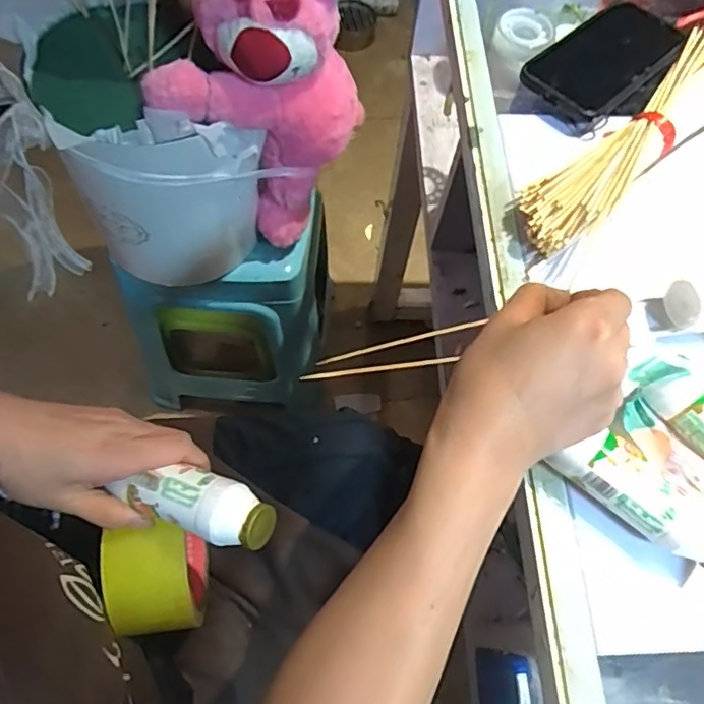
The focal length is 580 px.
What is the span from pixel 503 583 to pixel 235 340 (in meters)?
0.674

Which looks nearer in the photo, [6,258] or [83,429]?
[83,429]

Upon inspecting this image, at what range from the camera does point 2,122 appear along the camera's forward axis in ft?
1.954

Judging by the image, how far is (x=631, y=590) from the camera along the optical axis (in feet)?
1.065

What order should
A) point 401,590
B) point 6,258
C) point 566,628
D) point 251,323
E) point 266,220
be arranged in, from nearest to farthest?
point 401,590, point 566,628, point 266,220, point 251,323, point 6,258

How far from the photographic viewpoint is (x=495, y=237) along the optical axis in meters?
0.429

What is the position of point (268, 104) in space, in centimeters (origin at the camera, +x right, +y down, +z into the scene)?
(-8.2, -24.1, 57.2)

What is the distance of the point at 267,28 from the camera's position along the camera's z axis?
51.3 cm

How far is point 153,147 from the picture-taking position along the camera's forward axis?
1.845 ft

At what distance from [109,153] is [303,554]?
418mm

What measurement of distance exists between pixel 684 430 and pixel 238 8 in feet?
1.595

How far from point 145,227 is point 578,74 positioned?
0.464m

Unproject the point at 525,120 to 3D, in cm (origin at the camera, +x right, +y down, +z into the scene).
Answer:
(14.4, -19.2, 48.6)

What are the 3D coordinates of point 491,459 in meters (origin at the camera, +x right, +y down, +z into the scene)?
(0.065, 0.050, 0.268)

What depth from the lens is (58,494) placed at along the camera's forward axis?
335 mm

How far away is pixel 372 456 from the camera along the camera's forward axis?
18.37 inches

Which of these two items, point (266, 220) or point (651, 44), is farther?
point (266, 220)

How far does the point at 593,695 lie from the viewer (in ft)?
0.995

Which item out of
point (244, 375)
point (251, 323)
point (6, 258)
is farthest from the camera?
point (6, 258)

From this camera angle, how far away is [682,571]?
0.329 meters

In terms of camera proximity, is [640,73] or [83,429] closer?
[83,429]

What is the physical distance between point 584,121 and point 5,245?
1.229 metres

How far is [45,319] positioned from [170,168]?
2.776 feet
